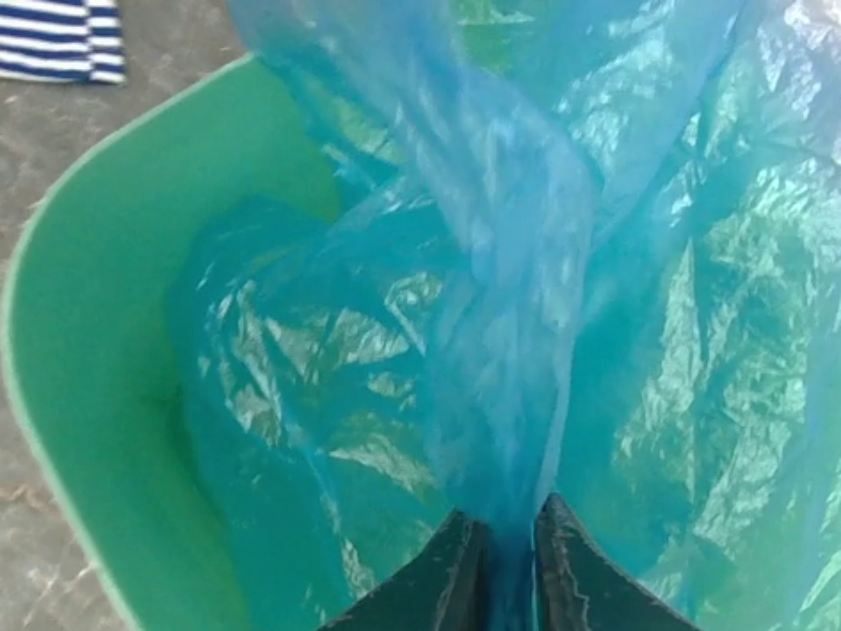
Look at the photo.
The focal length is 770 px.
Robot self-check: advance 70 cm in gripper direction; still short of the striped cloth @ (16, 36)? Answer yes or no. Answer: no
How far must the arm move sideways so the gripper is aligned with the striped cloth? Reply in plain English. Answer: Laterally, the striped cloth lies away from the gripper tips by 23.9 cm left.
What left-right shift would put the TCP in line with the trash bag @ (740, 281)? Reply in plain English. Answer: Seen from the wrist camera, the trash bag is offset from the fingertips by 6.2 cm right.
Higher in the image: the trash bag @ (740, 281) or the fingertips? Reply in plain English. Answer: In the image, the trash bag @ (740, 281) appears higher than the fingertips.
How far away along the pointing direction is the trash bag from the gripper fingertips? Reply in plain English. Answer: Moving straight along its axis, the tool tip reaches the level of the trash bag after 8.1 cm.
